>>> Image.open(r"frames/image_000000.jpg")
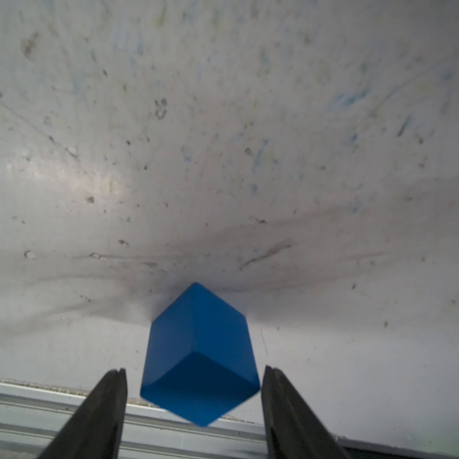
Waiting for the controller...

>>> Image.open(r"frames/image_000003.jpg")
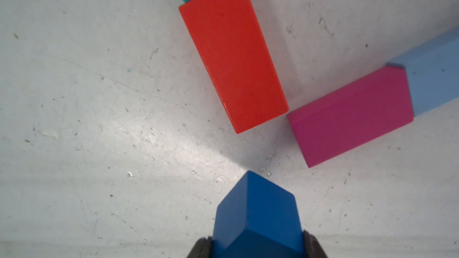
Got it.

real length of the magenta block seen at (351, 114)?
~6.1 cm

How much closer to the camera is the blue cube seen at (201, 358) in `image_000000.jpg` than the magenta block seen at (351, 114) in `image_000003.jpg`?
2.8 cm

